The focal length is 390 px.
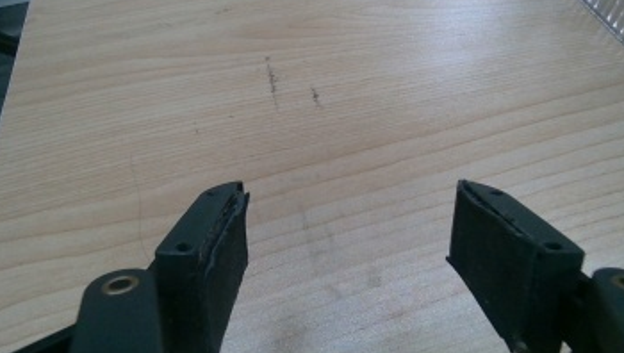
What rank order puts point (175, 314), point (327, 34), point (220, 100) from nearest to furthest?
point (175, 314) < point (220, 100) < point (327, 34)

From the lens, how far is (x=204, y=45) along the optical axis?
0.235 meters

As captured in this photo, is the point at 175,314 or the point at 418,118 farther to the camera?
the point at 418,118

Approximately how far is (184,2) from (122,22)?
4.2 centimetres

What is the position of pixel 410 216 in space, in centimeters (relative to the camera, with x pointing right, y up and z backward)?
(4.2, -1.7, -16.4)

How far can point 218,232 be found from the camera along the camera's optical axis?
8.2 cm

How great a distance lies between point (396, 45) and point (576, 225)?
0.431 ft

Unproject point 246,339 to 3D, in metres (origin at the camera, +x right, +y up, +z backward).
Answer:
(-0.024, -0.060, -0.140)

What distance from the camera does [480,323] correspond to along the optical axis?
138 millimetres

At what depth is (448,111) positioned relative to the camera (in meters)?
0.195

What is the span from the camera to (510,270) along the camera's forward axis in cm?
7.6

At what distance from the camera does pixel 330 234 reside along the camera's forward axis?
16.1 cm

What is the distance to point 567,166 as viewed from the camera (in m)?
0.173

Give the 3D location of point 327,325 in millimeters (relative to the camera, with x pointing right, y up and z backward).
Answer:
(6, -55, -141)

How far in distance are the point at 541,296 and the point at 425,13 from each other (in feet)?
0.691

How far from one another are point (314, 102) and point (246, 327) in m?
0.116

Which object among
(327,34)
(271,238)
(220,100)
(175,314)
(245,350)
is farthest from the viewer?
(327,34)

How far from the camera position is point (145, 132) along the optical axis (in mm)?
200

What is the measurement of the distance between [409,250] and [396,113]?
7.4 cm

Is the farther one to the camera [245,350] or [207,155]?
[207,155]

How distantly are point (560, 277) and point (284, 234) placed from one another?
0.110m

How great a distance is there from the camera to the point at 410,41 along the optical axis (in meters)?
0.225

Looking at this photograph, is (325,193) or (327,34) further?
(327,34)
